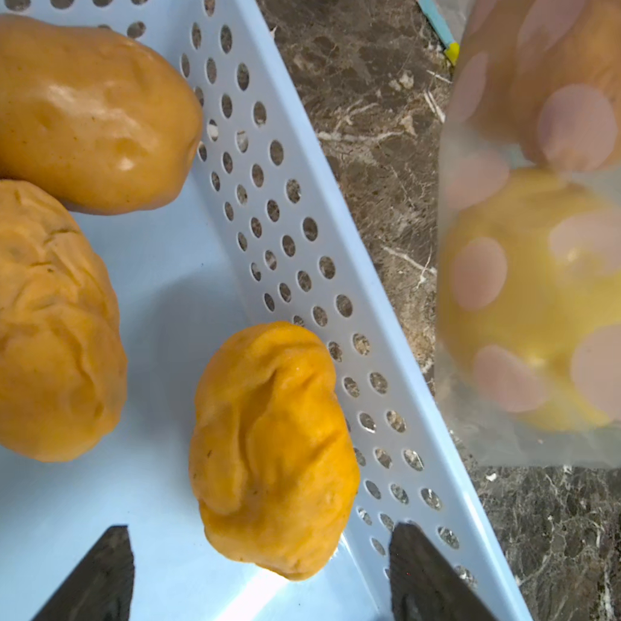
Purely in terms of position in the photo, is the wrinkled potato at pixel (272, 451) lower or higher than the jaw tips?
Higher.
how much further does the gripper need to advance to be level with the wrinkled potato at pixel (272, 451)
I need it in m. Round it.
Roughly 0.04 metres.
